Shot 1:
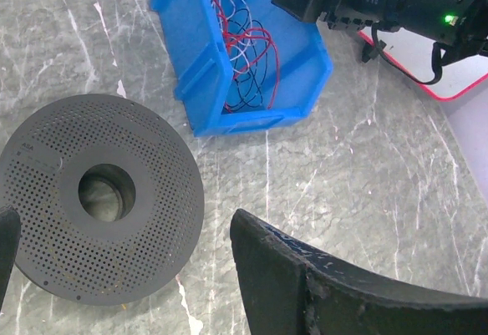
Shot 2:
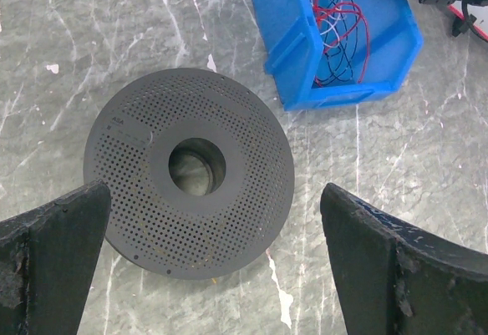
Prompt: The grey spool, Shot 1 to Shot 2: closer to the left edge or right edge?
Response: right edge

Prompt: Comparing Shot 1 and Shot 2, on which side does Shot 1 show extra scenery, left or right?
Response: right

